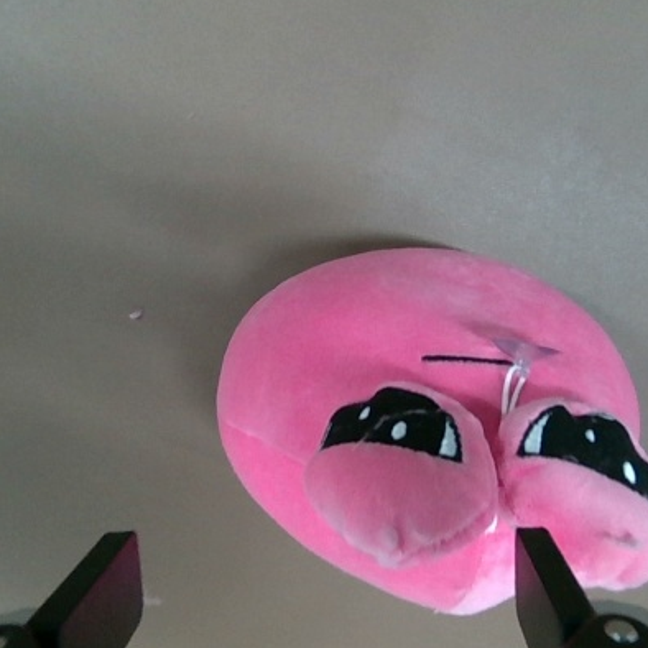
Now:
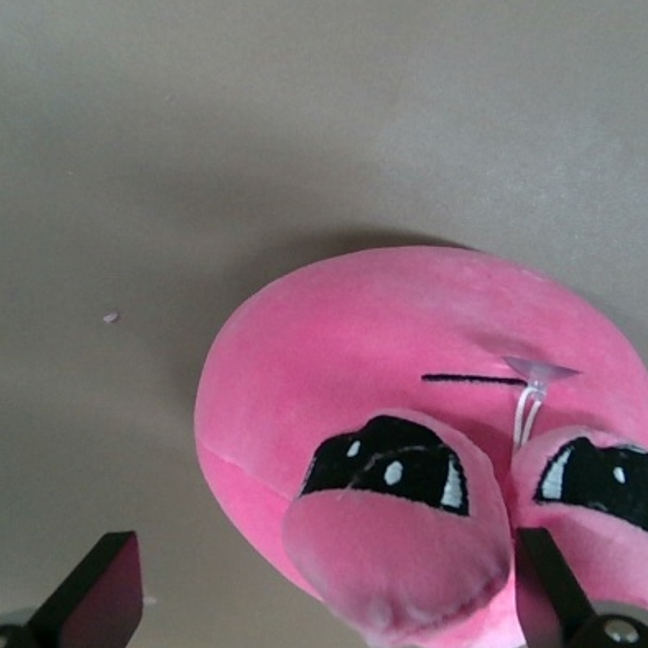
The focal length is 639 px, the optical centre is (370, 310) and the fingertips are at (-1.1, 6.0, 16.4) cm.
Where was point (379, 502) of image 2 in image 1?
[387, 451]
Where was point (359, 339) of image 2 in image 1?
[367, 326]
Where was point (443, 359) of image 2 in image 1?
[440, 343]
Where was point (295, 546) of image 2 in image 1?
[317, 489]
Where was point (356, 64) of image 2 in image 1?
[361, 87]
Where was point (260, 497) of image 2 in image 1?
[280, 465]
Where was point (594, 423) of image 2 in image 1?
[571, 396]
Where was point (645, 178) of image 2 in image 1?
[623, 189]
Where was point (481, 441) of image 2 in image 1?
[473, 409]
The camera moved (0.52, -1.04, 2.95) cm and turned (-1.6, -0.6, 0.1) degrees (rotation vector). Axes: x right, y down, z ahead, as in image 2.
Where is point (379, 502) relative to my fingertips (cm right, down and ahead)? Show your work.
In image 1: (387, 451)
Lens distortion: small
Without the rotation = (387, 451) rotated by (1.6, 0.6, -0.1) degrees = (394, 432)
Disparity in y = 432 - 502 = -70 px
Pixels from centre = 432 - 310 = 122 px
Depth = (focal length * move down - pixels from centre * move ahead) / disparity = (639 * (-1.04) - 122 * 2.95) / (-70) = (-664.56 - 359.9) / (-70) = -1024.46 / (-70) = 14.6 cm
Right of the camera = (x - centre x) * depth / focal length = (379 - 370) * 14.6 / 639 = 0.2 cm
Down from the camera = (y - centre y) * depth / focal length = (502 - 310) * 14.6 / 639 = 4.4 cm
From the fingertips = (right, down, depth) - fingertips = (0.2, 4.4, 14.6) - (-1.1, 6.0, 16.4) = (1.3, -1.6, -1.8) cm
If I closed now, would that point be between the fingertips? maybe
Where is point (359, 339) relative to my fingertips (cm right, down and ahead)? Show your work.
In image 1: (367, 326)
Lens distortion: small
Without the rotation = (367, 326) rotated by (1.6, 0.6, -0.1) degrees = (374, 308)
Disparity in y = 308 - 339 = -31 px
Pixels from centre = 308 - 310 = -2 px
Depth = (focal length * move down - pixels from centre * move ahead) / disparity = (639 * (-1.04) - (-2) * 2.95) / (-31) = (-664.56 - (-5.9)) / (-31) = -658.66 / (-31) = 21.2 cm
Right of the camera = (x - centre x) * depth / focal length = (359 - 370) * 21.2 / 639 = -0.4 cm
Down from the camera = (y - centre y) * depth / focal length = (339 - 310) * 21.2 / 639 = 1.0 cm
From the fingertips = (right, down, depth) - fingertips = (-0.4, 1.0, 21.2) - (-1.1, 6.0, 16.4) = (0.7, -5.0, 4.8) cm
If I closed now, would that point be between the fingertips? no
